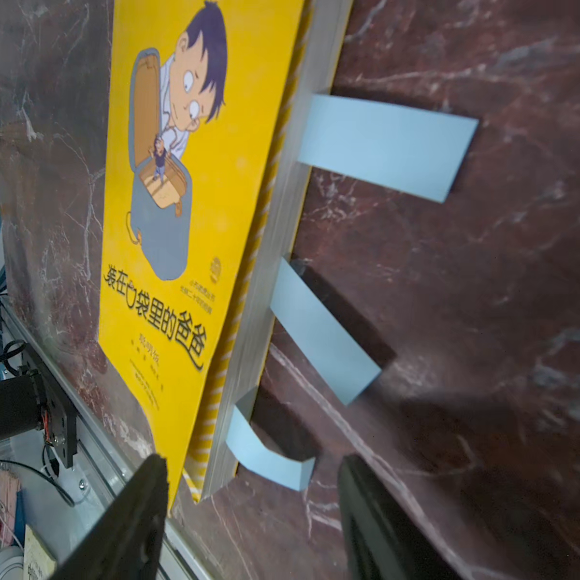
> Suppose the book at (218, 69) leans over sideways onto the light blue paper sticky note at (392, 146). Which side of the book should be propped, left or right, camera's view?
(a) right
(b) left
a
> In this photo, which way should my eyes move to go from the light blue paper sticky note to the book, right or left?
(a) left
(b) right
a
